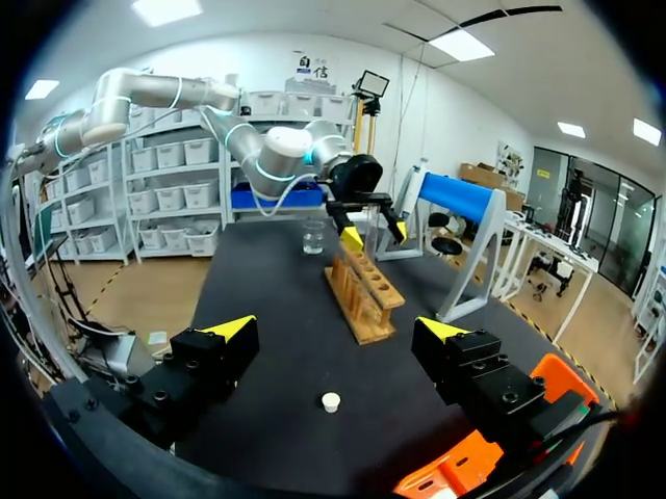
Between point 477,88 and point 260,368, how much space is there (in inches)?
170.20

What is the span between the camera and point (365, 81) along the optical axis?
1482 mm

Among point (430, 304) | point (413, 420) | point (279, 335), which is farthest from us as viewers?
point (430, 304)

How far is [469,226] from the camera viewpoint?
3.096 metres

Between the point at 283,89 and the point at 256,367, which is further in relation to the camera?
the point at 283,89

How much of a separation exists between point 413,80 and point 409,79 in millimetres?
73

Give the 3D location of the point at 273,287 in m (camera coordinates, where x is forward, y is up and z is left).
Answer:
(0.473, -0.100, 0.145)

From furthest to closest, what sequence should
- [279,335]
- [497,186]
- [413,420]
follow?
[497,186] > [279,335] > [413,420]

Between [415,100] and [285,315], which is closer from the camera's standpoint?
[285,315]

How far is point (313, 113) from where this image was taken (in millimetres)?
1773

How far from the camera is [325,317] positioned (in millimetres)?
401

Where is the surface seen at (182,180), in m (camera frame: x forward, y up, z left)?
(1.929, 0.699, 1.725)

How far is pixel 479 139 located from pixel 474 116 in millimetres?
431

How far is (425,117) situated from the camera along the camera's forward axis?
258.8 centimetres

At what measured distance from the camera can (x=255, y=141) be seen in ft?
1.618

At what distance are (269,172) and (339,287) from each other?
295mm

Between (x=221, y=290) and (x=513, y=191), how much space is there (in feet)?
12.783

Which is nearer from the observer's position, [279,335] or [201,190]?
[279,335]

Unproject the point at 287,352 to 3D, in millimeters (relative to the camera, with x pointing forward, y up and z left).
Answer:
(312, -175, 79)

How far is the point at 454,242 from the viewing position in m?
1.949

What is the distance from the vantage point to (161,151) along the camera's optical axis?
1431 millimetres

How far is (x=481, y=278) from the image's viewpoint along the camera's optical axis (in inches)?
80.41

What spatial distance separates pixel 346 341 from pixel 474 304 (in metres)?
0.310
